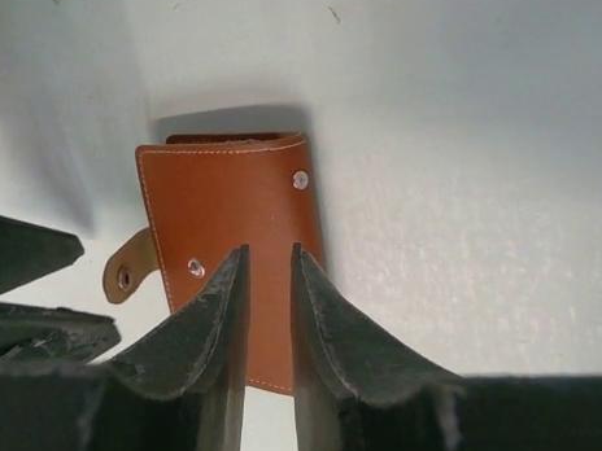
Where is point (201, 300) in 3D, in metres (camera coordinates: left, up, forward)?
(0.019, -0.014, 0.106)

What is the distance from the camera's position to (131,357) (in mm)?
80

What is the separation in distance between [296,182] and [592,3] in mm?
104

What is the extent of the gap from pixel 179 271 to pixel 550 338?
5.66 inches

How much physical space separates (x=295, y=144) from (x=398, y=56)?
0.046m

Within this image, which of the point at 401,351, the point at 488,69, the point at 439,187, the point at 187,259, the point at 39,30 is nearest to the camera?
the point at 401,351

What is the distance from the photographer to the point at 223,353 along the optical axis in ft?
0.271

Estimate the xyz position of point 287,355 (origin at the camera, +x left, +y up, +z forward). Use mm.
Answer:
(6, -52, 227)

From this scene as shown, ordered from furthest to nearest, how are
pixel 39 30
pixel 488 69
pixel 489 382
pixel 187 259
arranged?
pixel 39 30, pixel 187 259, pixel 488 69, pixel 489 382

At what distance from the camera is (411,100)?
18.1 cm

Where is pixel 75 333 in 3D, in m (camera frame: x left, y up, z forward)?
(0.087, -0.042, 0.213)

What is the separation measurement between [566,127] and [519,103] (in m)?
0.015

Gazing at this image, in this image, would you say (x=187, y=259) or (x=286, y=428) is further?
(x=286, y=428)

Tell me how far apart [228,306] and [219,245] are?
0.121 m

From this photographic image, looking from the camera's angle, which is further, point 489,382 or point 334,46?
point 334,46

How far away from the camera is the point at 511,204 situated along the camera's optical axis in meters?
0.177

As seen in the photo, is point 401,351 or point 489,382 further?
point 401,351

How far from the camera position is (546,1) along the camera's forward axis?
0.500 feet

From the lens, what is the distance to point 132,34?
232mm

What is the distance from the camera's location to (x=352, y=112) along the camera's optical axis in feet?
0.634

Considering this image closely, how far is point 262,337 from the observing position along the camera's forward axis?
8.99 inches

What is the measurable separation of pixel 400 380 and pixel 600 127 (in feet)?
0.397

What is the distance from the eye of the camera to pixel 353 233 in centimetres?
21.0
